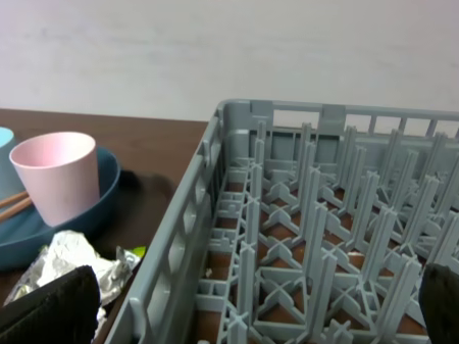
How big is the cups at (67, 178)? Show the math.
Real span ≈ 9.1 cm
Edges: (44, 135), (84, 211)
Span in pixels = √((84 - 44)² + (211 - 135)²) = 86 px
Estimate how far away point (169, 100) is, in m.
0.593
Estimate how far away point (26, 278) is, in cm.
25.0
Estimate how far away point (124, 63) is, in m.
0.568
